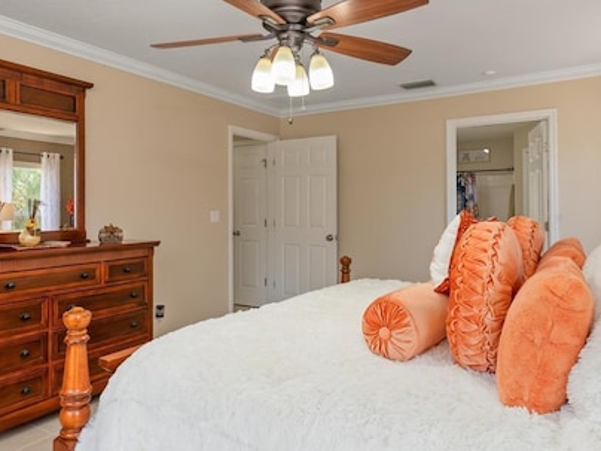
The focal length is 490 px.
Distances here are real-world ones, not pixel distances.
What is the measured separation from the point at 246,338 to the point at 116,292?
172 cm

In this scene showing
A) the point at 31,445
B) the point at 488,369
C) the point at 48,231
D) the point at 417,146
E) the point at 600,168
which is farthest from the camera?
the point at 417,146

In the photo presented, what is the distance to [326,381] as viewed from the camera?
4.67 feet

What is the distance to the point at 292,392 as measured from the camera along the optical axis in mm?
1365

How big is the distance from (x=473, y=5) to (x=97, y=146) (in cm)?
271

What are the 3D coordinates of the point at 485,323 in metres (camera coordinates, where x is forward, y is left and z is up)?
(1.48, -0.55, -0.29)

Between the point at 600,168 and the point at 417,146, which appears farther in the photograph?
the point at 417,146

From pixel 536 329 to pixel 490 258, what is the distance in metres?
0.32

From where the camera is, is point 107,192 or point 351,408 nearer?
point 351,408

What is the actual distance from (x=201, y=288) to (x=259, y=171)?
170 cm

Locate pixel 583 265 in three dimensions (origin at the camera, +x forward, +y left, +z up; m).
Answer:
(1.95, -1.11, -0.15)

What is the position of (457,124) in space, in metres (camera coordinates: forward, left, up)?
(4.67, -1.50, 0.97)

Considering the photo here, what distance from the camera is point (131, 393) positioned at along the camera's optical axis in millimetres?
1571

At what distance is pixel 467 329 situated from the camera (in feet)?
4.93

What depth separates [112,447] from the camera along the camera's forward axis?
4.88 feet

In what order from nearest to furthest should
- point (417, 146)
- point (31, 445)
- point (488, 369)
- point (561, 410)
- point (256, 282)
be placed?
1. point (561, 410)
2. point (488, 369)
3. point (31, 445)
4. point (417, 146)
5. point (256, 282)

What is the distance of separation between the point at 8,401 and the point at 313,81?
233 centimetres

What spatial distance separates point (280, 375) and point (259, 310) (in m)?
0.76

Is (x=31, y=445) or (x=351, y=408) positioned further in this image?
(x=31, y=445)

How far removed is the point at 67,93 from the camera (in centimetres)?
335

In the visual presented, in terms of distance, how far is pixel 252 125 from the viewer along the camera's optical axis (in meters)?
5.25

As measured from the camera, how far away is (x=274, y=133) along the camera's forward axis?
18.5 ft

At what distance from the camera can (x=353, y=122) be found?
5253 mm
